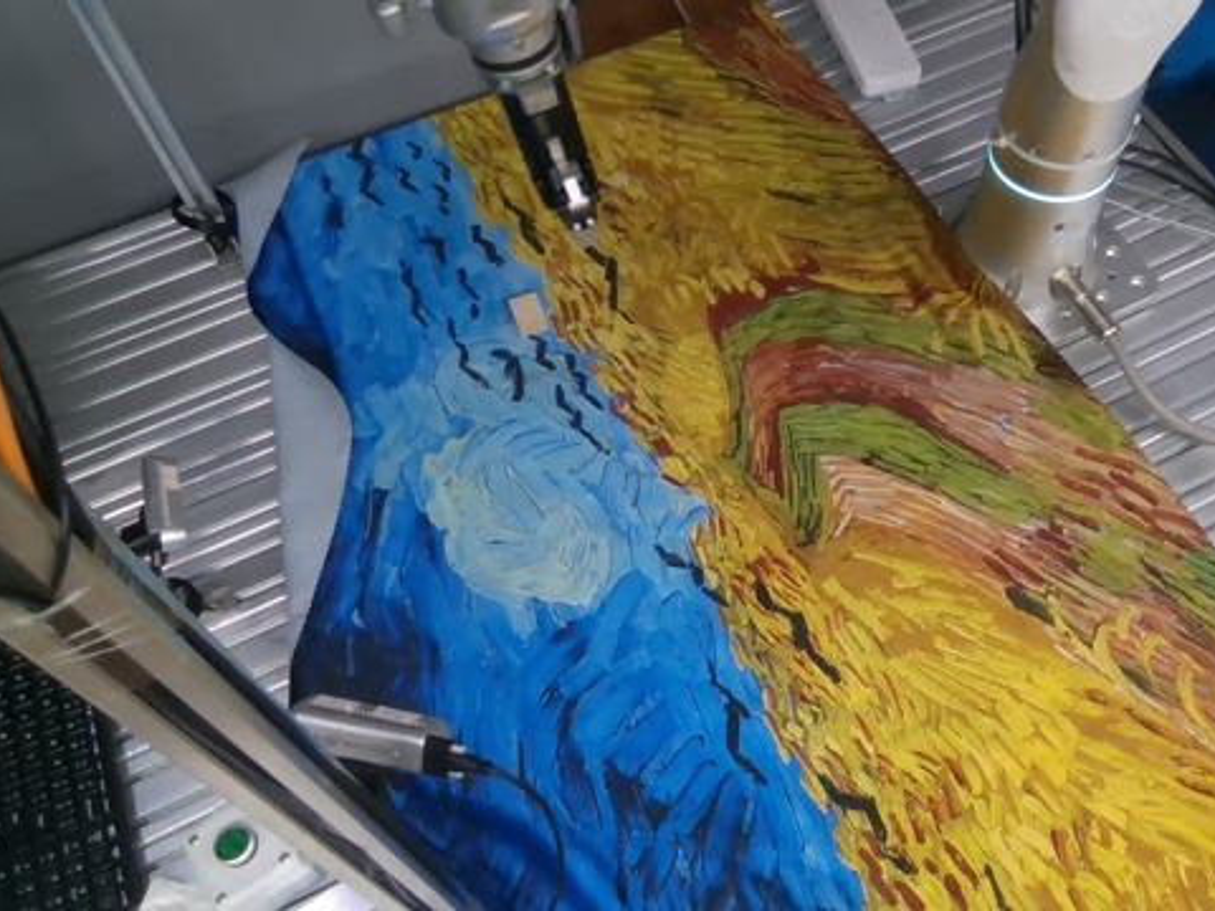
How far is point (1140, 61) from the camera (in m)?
0.96
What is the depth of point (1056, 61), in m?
0.97
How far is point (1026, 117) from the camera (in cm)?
104.2
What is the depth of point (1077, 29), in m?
0.92
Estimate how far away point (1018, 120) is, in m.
1.05
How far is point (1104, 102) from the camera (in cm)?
99.7
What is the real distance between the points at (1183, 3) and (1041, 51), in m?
0.12
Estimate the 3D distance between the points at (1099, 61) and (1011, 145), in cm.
14.0
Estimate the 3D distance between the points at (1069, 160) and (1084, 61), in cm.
11.7
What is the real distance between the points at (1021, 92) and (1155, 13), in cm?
14.3
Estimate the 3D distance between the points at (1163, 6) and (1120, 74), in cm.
7.0
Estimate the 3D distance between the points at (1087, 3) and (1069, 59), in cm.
6.2
